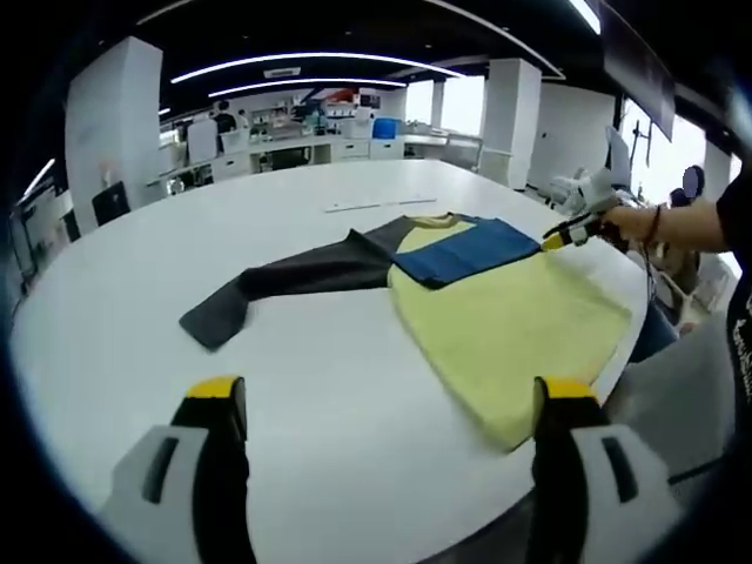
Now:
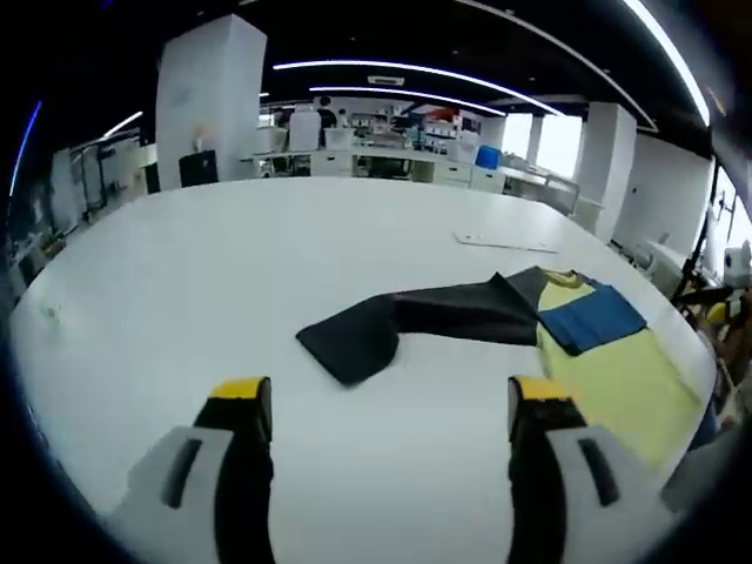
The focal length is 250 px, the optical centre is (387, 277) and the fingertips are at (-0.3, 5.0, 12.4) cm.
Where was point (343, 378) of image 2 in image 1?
[209, 345]
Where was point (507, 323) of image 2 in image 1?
[356, 272]
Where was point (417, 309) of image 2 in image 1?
[264, 277]
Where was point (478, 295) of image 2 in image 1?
[331, 253]
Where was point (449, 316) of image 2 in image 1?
[295, 277]
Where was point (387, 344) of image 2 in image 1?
[239, 312]
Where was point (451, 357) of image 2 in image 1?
[297, 311]
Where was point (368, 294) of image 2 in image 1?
[237, 273]
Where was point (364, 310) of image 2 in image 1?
[224, 288]
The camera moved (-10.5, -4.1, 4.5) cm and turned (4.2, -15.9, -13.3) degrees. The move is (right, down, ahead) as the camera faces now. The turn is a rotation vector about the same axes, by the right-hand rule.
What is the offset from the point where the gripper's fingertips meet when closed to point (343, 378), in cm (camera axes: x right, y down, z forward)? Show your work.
Match in image 1: (209, 345)
Lens distortion: too large to triangulate
Depth ~ 21.7 cm
Right of the camera ~ -4.1 cm
Down from the camera ~ 9.4 cm
From the fingertips = (right, down, depth) - fingertips = (-4.1, 9.4, 21.7) - (-0.3, 5.0, 12.4) = (-3.8, 4.4, 9.3) cm
Would the fingertips close on that exact spot? no
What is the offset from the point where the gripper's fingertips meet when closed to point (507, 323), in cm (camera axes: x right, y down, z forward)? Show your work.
Match in image 1: (356, 272)
Lens distortion: too large to triangulate
Depth ~ 29.2 cm
Right of the camera ~ 15.5 cm
Down from the camera ~ 5.9 cm
From the fingertips = (right, down, depth) - fingertips = (15.5, 5.9, 29.2) - (-0.3, 5.0, 12.4) = (15.8, 0.9, 16.8) cm
Would the fingertips close on that exact spot? no
